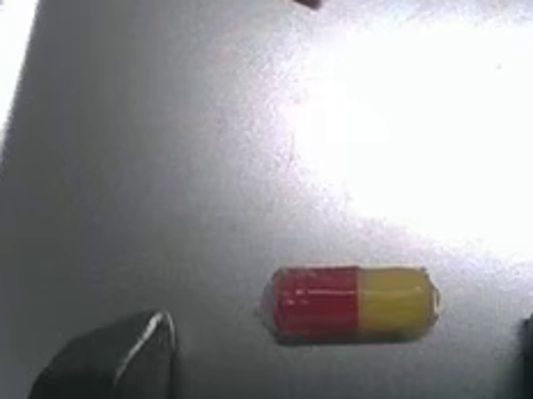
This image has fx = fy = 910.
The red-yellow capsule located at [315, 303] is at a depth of 10.0 cm.
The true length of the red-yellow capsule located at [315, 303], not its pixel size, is 1.8 cm.
